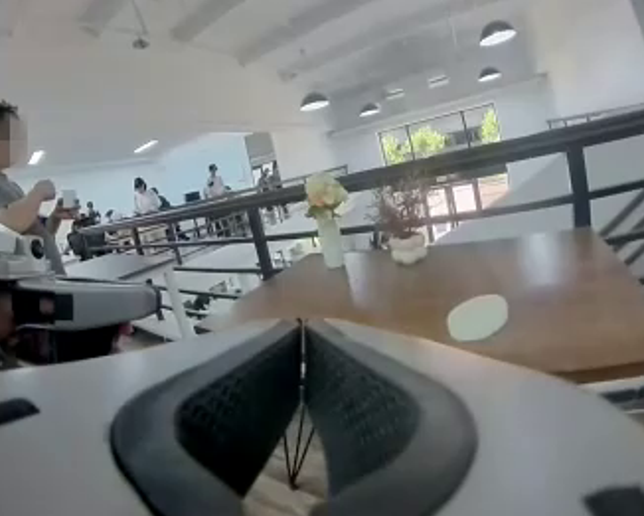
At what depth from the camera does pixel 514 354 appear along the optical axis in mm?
440

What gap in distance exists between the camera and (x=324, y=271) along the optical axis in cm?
103.6

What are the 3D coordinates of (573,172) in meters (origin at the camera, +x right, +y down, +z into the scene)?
(0.857, -0.231, 0.822)

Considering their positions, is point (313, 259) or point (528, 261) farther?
point (313, 259)

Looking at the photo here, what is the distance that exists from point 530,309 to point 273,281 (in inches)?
30.71

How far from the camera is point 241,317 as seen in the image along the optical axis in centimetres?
84.1

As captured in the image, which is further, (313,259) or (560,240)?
(313,259)

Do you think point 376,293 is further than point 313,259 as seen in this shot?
No

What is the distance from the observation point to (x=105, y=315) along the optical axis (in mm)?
191

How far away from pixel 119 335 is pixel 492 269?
779 mm

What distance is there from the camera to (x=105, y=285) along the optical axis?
19.4 cm

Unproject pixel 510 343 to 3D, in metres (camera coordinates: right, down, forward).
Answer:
(0.309, 0.153, 0.468)

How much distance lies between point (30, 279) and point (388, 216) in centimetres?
85.6

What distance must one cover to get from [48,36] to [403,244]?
16.327 ft

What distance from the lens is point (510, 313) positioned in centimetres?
54.1

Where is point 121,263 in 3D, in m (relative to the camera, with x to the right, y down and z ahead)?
(-1.407, 0.106, 1.891)

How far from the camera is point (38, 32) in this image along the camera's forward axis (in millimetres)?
2143

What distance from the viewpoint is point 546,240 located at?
769 mm

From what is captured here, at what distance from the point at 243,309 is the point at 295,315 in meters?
0.188

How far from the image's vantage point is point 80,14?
2.262 metres

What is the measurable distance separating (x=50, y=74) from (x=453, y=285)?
5.513 metres
